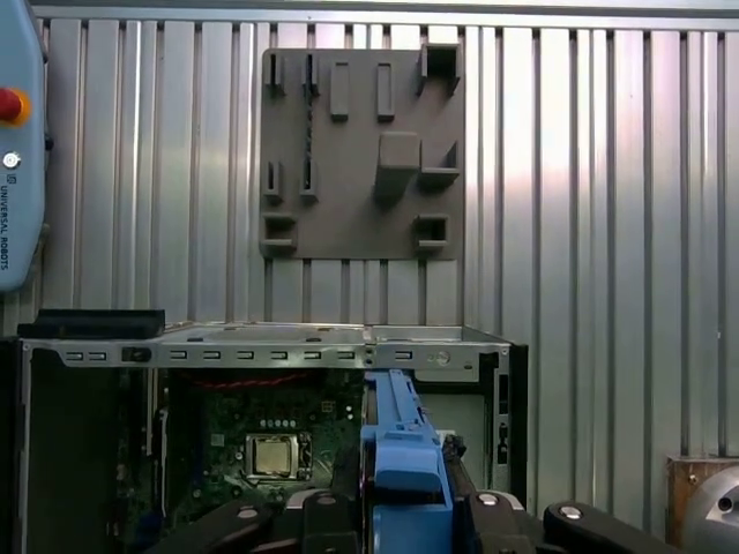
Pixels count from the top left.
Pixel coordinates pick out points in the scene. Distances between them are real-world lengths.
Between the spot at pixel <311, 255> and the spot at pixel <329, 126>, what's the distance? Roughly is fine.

13 cm

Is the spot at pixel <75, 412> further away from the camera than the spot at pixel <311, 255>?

Nope

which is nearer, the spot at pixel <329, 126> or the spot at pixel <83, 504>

The spot at pixel <83, 504>

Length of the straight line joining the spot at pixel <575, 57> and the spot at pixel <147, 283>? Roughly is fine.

51 cm

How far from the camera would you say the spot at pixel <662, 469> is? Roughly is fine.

47 cm

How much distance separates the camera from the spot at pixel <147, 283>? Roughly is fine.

47 cm

